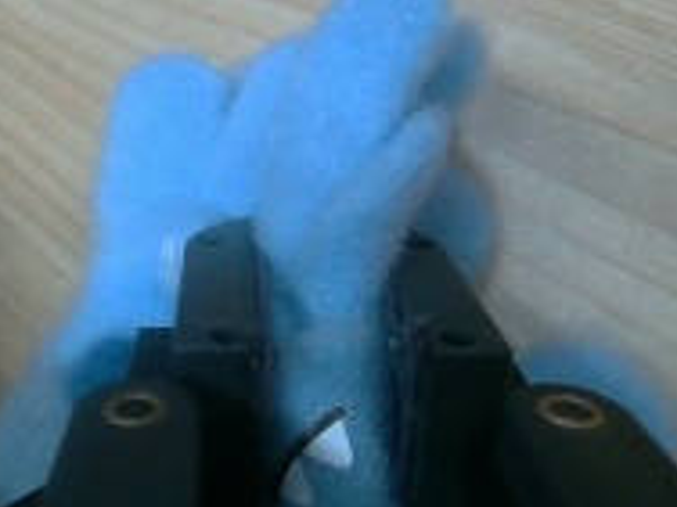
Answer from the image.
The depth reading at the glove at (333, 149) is 8 cm.
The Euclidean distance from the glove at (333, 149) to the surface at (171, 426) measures 3 cm.
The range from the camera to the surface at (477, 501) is 8 cm.
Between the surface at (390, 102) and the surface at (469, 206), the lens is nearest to the surface at (390, 102).
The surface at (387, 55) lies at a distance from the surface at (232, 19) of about 8 cm.
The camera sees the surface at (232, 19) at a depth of 15 cm.
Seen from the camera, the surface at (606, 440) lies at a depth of 7 cm.
